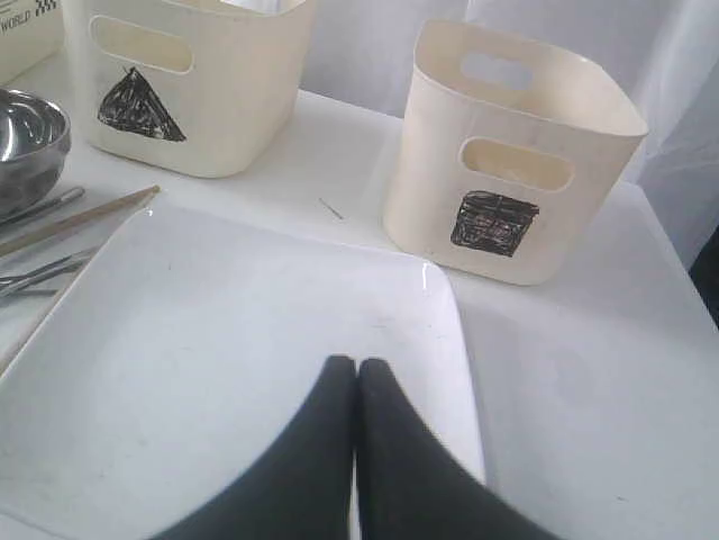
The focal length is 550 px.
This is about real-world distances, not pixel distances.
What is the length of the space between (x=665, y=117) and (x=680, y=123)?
15 mm

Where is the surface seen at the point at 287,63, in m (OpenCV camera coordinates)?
(-0.055, -0.142, 0.427)

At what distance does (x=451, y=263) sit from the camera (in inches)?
14.39

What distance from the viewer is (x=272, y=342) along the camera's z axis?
11.30 inches

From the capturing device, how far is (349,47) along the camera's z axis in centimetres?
56.8

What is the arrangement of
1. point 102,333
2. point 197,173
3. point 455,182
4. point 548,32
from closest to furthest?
1. point 102,333
2. point 455,182
3. point 197,173
4. point 548,32

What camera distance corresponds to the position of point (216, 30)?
32.7cm

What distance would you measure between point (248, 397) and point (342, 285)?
0.10 meters

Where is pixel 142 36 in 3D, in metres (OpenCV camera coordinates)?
(-0.148, -0.145, 0.382)

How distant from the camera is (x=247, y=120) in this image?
386 millimetres

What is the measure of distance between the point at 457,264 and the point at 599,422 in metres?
0.12

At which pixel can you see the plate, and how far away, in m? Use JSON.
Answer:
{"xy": [225, 338], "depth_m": 0.283}

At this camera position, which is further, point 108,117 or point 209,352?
point 108,117

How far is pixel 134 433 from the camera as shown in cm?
23.3

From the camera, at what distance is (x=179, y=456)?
229 mm

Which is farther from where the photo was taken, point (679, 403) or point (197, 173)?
point (197, 173)

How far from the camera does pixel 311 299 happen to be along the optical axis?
0.32 meters

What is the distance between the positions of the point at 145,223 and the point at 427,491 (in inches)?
11.08
